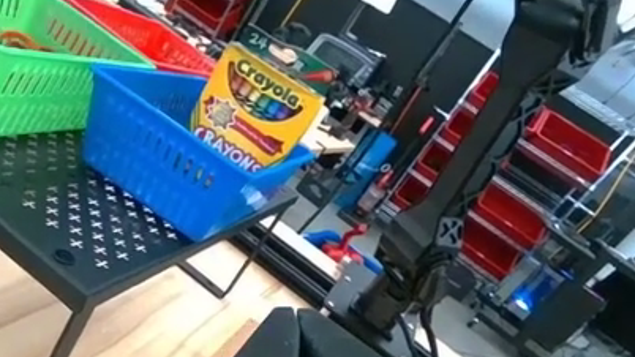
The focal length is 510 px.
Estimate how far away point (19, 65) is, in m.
0.24
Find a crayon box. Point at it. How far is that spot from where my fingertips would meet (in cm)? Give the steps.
Where the fingertips would meet: pixel (298, 335), depth ≈ 11.0 cm
Crayon box: pixel (247, 108), depth ≈ 34.7 cm
Ahead = object depth - fingertip depth = 34.7 - 11.0 = 23.7 cm
Right of the fingertips ≈ -1.2 cm
Down from the fingertips ≈ -11.3 cm
Distance = √(ahead² + right² + down²) = √(23.7² + (-1.2)² + (-11.3)²) = 26.3 cm
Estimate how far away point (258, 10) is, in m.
4.34
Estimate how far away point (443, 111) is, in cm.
380.3
